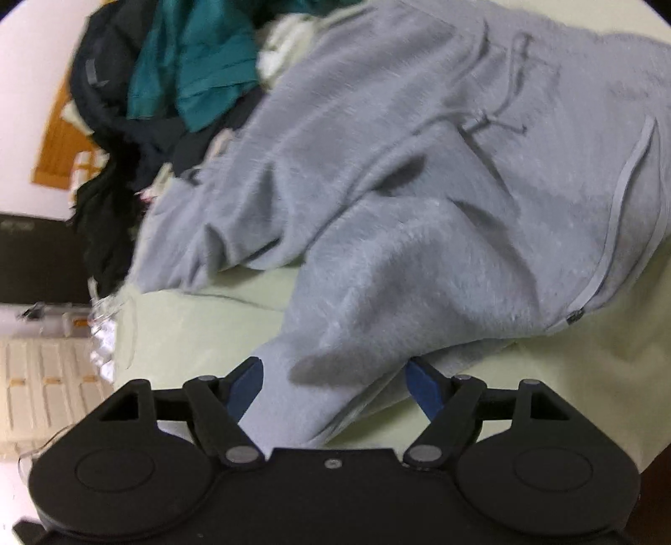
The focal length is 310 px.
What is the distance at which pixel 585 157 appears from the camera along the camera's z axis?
15.1cm

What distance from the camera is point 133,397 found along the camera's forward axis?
0.244 feet

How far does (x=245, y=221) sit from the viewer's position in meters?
0.265

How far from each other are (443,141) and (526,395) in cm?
17.4

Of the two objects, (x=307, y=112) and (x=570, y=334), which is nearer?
(x=570, y=334)

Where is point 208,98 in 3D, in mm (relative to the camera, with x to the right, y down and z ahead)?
(-204, -301, 400)

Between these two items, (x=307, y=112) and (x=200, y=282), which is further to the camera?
(x=200, y=282)

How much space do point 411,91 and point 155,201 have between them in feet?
2.087

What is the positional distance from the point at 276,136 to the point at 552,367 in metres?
0.302

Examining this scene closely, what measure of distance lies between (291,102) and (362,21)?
134mm

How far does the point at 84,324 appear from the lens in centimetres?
170.9

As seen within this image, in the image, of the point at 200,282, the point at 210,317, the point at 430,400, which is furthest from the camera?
the point at 210,317

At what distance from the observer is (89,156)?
108.0 centimetres

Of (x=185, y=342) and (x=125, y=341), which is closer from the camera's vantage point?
(x=185, y=342)

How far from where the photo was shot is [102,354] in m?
0.721

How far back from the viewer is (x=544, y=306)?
0.522ft

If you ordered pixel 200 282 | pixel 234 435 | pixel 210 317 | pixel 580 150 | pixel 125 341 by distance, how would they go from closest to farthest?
pixel 234 435
pixel 580 150
pixel 200 282
pixel 210 317
pixel 125 341

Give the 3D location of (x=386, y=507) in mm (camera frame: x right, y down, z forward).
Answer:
(8, 36, 42)

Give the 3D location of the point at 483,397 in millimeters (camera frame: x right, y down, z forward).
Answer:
(43, 32, 82)

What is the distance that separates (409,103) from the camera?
0.733ft

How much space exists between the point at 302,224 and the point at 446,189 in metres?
0.107

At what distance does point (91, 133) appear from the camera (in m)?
0.521

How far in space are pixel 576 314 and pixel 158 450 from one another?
0.684 feet
